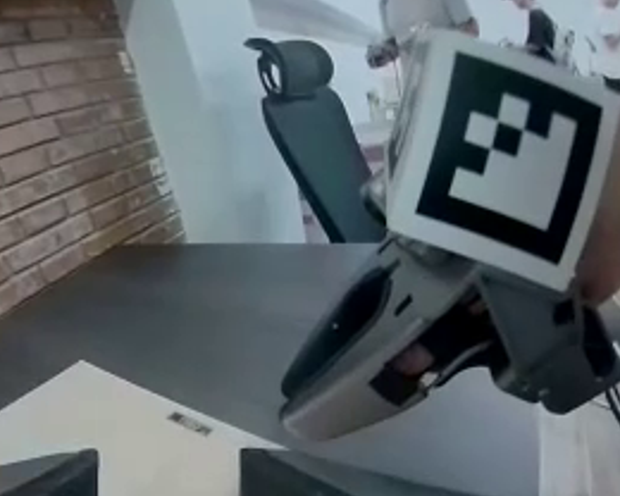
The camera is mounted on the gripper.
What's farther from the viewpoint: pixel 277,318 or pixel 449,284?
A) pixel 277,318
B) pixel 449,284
A

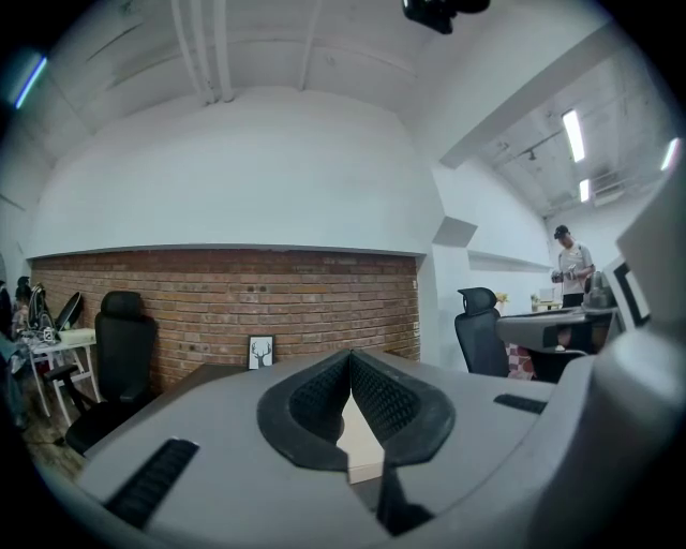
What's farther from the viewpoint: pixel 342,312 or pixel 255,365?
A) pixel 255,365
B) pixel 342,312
B

